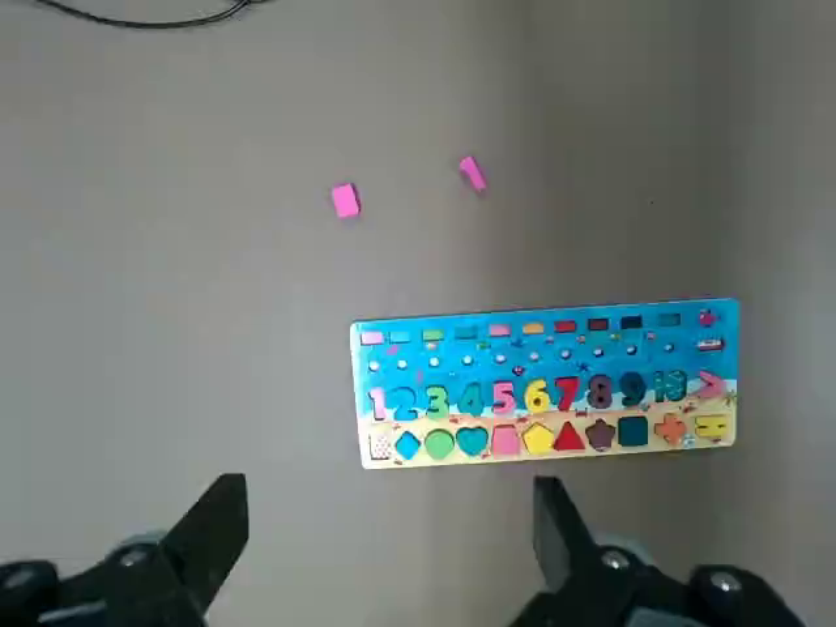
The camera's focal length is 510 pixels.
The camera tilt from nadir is 7°.
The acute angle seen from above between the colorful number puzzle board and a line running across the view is 4°.
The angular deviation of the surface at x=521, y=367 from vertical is 89°.
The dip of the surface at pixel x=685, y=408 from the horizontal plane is 0°.
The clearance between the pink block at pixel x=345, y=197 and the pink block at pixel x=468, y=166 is 0.11 m.
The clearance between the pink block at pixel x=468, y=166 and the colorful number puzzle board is 0.14 m.
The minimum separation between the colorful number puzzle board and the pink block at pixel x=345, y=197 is 0.12 m.
